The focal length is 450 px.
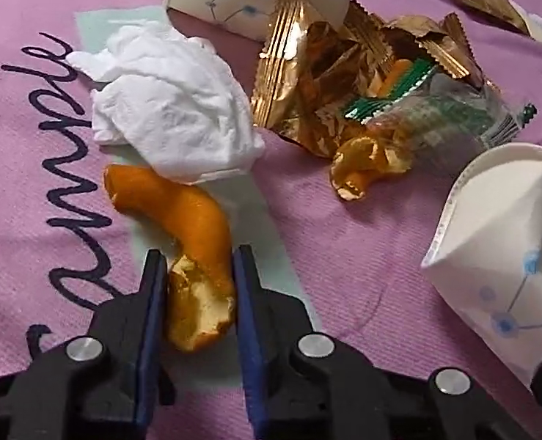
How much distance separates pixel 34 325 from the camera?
0.407ft

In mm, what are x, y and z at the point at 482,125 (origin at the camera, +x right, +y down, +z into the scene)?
(90, -36, 172)

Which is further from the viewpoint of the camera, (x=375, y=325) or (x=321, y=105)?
(x=321, y=105)

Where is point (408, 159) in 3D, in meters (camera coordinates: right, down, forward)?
(0.057, -0.023, 0.180)

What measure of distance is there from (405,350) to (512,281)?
0.053 meters

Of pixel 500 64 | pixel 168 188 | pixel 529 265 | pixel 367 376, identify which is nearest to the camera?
pixel 367 376

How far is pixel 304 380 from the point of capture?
8.2 centimetres

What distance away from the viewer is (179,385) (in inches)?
4.91

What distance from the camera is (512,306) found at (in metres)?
0.113

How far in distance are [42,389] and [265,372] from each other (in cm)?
4.0

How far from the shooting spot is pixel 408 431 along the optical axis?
75 millimetres

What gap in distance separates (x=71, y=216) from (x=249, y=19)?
130mm

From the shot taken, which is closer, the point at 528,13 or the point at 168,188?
the point at 168,188

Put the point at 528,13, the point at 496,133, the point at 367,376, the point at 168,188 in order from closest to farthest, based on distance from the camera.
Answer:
the point at 367,376, the point at 168,188, the point at 496,133, the point at 528,13

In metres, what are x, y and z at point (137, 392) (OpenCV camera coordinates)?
(-0.022, 0.032, 0.075)

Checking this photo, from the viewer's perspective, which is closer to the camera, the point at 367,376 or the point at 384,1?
the point at 367,376

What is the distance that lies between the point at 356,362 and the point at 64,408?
52mm

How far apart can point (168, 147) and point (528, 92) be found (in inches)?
11.50

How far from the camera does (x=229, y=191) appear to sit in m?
0.172

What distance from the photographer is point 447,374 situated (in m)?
0.078

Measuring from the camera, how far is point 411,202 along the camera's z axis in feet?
0.633

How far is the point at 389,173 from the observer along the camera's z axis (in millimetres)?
181
